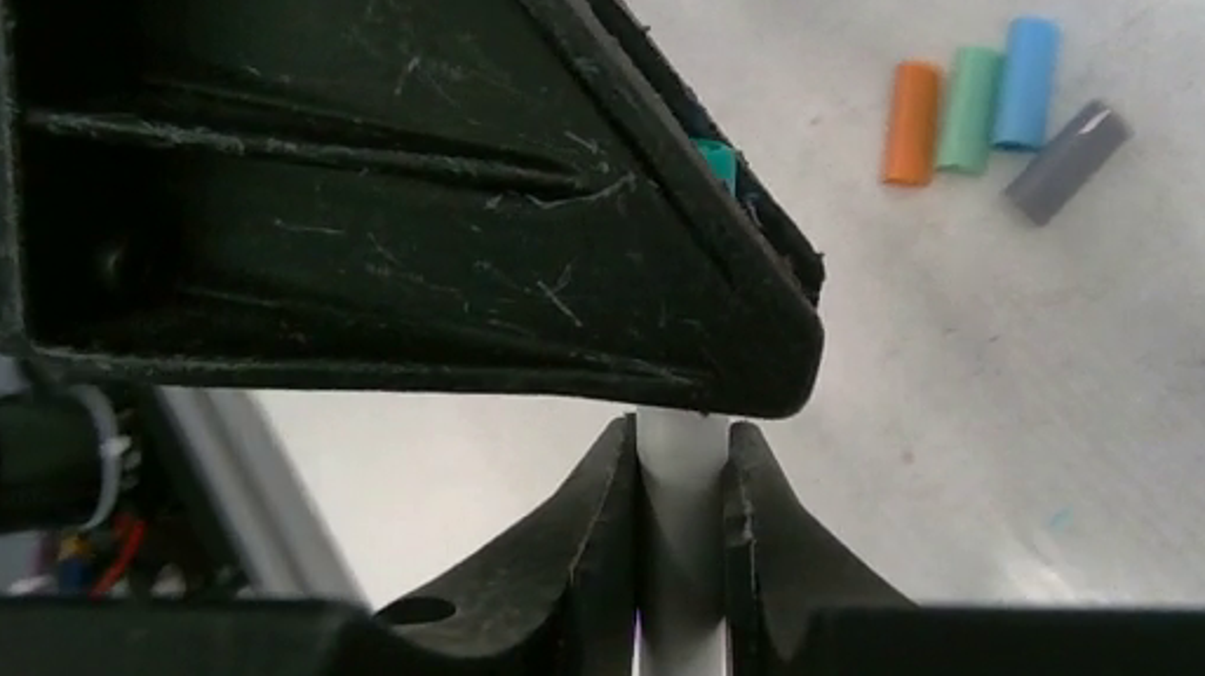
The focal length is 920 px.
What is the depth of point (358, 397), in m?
0.341
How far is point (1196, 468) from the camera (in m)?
0.206
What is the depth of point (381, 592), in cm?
33.1
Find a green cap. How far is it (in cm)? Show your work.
Position in the image: (968, 106)
Edges: (960, 170), (977, 47)
Span in pixels = sqrt((977 - 960)^2 + (170 - 47)^2) = 124 px
Physical span: about 3.0 cm
Distance from the camera = focal length * physical span / span in pixels = 920 * 3.0 / 124 = 22.3 cm
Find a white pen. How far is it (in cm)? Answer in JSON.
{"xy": [682, 447], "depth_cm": 12.5}
